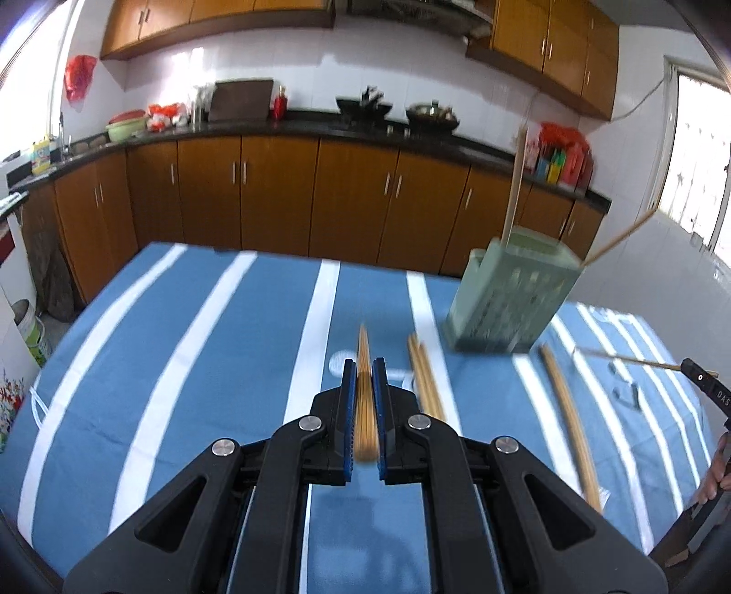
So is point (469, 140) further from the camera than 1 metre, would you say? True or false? true
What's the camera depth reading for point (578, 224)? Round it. ~1.4 metres
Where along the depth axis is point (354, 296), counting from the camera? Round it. ~0.4 metres
